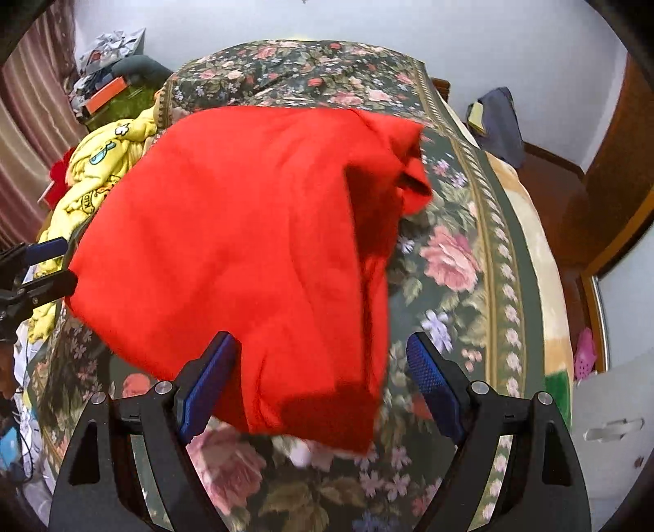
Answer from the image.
What's the range from the camera to the point at x=503, y=372, in cm?
13 centimetres
i need the depth for the point at x=195, y=454
Use cm.
10 centimetres
Next: the point at x=156, y=115 or the point at x=191, y=154, which is closer to the camera?
The point at x=191, y=154
The point at x=528, y=315 is how far from the camera, in cm?
14 centimetres
How far is the point at x=145, y=181 from me, looking through this camera, in cm?
14 centimetres
i need the depth for the point at x=233, y=120
Use cm.
17 centimetres
